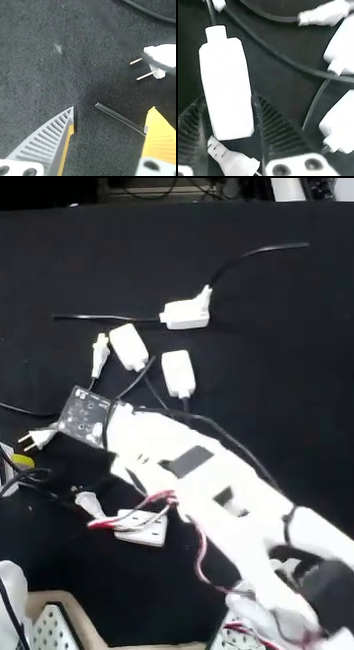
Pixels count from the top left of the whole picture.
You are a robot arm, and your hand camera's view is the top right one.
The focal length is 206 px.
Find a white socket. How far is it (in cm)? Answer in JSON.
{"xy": [225, 84], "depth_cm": 10.9}
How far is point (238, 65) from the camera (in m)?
0.11
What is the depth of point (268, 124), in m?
0.10
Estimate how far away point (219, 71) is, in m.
0.11
